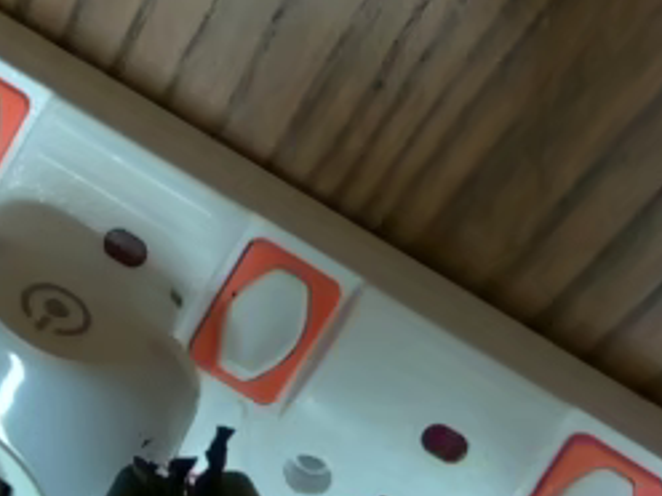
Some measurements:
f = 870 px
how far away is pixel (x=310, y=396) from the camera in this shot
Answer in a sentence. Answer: From where the picture was taken, pixel (x=310, y=396) is about 5.1 inches away.
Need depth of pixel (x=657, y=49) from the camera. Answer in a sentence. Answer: The estimated depth of pixel (x=657, y=49) from the camera is 5.0 inches.
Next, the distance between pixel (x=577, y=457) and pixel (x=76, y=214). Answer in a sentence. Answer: The real-world distance between pixel (x=577, y=457) and pixel (x=76, y=214) is approximately 3.1 inches.
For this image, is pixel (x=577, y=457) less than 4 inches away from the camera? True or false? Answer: False.
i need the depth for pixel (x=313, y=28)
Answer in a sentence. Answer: Seen from the camera, pixel (x=313, y=28) lies at a depth of 5.2 inches.
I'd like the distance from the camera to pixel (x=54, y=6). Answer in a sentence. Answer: The depth of pixel (x=54, y=6) is 5.3 inches.
